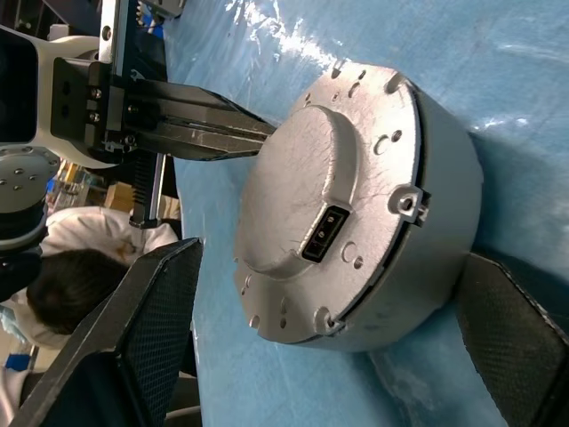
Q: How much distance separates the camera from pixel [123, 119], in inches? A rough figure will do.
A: 6 in
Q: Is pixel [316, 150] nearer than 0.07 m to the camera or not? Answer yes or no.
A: no
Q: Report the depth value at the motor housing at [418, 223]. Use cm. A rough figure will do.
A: 8 cm
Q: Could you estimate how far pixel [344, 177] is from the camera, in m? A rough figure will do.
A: 0.09 m
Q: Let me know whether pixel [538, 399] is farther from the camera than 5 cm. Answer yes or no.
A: yes
